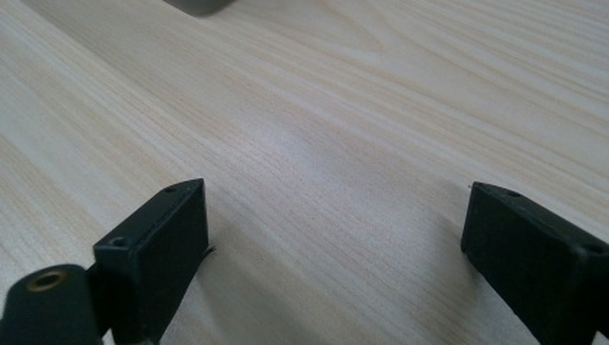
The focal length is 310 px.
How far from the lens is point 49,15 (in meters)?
0.156

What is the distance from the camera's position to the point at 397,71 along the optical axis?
0.456 feet

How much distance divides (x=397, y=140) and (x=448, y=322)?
2.54 inches

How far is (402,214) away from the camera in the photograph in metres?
0.107

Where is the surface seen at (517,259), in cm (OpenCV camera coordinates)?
(4.8, 2.0, 7.0)

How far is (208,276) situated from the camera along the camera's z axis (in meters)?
0.097

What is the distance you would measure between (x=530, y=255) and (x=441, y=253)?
0.035 metres

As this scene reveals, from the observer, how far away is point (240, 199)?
0.357 ft

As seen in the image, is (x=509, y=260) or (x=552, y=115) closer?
(x=509, y=260)

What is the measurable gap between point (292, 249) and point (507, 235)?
0.060 metres

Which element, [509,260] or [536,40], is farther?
[536,40]

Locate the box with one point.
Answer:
[197, 5]

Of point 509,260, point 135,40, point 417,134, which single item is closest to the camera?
point 509,260

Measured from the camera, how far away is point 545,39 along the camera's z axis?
5.88 inches

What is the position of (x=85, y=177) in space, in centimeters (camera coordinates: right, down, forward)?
(-7.9, 0.2, 11.3)

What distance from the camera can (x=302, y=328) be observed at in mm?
90

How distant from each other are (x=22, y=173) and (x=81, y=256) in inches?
1.73

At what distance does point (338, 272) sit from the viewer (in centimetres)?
9.7
